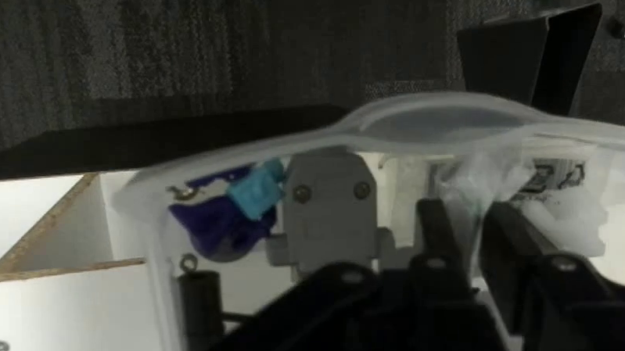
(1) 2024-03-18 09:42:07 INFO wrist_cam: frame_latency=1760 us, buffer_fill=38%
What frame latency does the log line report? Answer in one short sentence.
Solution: The log line reports a frame latency of 1760 us.
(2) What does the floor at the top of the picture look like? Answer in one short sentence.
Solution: It is a dark, textured floor that looks like carpet.
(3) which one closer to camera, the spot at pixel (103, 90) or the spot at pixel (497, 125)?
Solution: spot at pixel (497, 125)
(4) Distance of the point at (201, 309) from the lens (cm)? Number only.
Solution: 17.2
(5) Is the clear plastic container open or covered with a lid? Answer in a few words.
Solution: Open, no lid on it
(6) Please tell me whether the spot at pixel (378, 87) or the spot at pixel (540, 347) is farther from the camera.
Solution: spot at pixel (378, 87)
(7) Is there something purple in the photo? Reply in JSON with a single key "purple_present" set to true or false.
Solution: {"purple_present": true}
